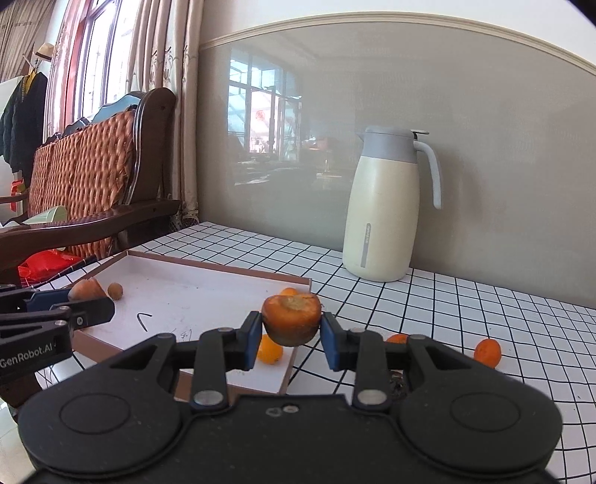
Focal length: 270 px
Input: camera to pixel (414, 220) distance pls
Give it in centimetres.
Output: 45.6
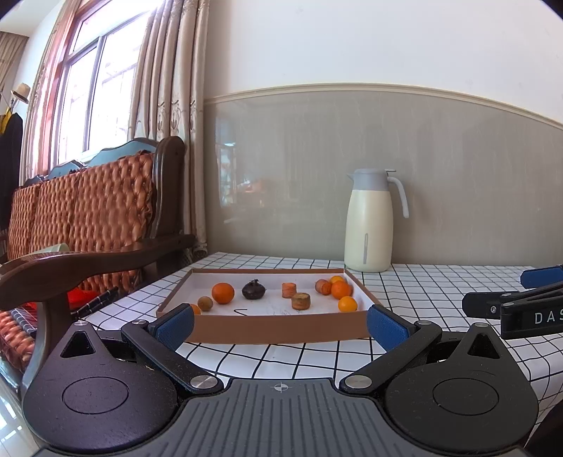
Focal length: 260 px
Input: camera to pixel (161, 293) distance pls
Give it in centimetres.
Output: 51.0
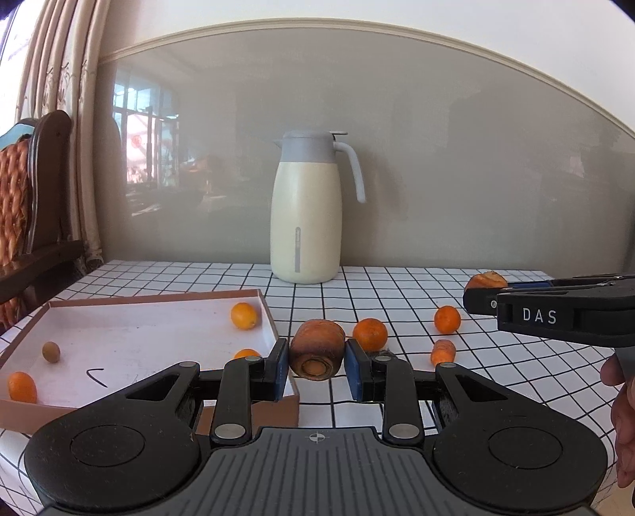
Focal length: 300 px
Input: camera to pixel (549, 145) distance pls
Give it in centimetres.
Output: 57.1
